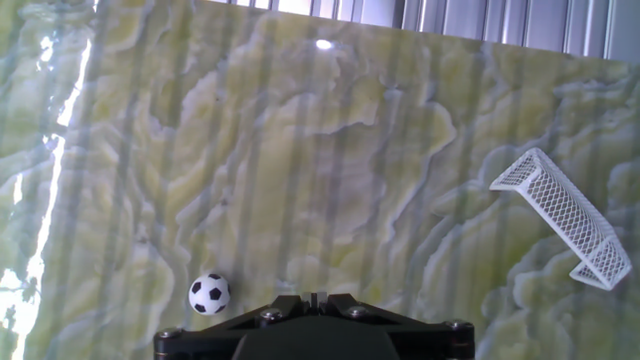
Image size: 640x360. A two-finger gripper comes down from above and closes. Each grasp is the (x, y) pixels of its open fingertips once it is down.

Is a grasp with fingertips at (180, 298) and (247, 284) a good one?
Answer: Yes

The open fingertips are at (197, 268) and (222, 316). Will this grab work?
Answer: Yes

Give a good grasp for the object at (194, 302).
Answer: [[193, 267], [235, 313]]

